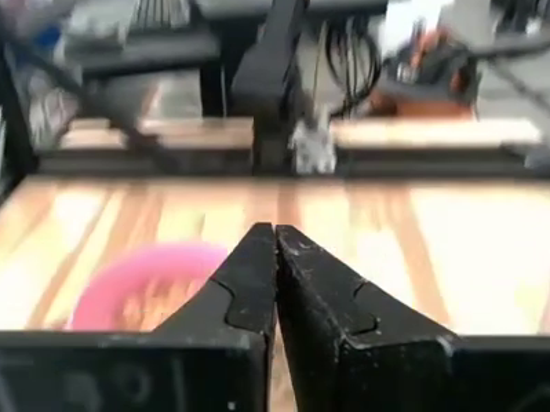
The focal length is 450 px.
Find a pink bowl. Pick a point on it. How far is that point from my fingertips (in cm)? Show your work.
Where the fingertips would meet: at (276, 242), depth ≈ 10.9 cm
Pink bowl: at (182, 261), depth ≈ 40.5 cm
Ahead = object depth - fingertip depth = 40.5 - 10.9 = 29.6 cm
Right of the fingertips ≈ -5.6 cm
Down from the fingertips ≈ 6.7 cm
Distance = √(ahead² + right² + down²) = √(29.6² + (-5.6)² + 6.7²) = 30.9 cm
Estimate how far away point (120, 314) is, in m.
0.381
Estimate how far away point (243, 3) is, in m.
1.211
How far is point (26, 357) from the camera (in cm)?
3.5
